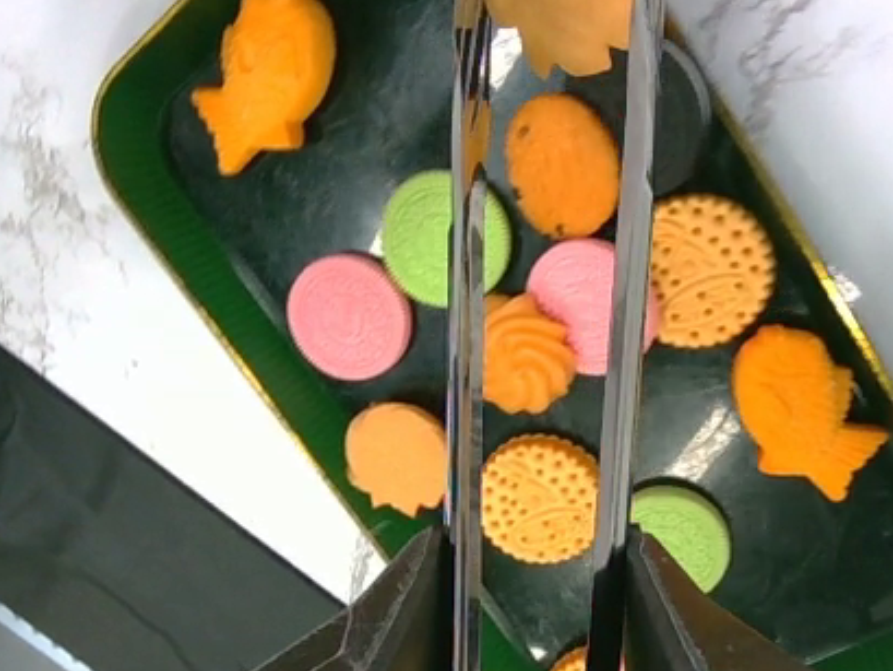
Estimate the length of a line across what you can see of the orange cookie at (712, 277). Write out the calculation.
True size ≈ 4.5 cm
Endpoints: (712, 197), (712, 344)
Apparent size = 344 - 197 = 147 px
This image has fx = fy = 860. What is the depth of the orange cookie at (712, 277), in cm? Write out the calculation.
Distance from the camera = focal length × true size / apparent size = 860 × 4.5 / 147 = 26.3 cm
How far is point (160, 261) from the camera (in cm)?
29.2
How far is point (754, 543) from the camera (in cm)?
30.3
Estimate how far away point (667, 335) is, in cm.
27.1
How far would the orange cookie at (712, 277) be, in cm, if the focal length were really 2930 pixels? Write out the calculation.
Distance from the camera = focal length × true size / apparent size = 2930 × 4.5 / 147 = 89.7 cm
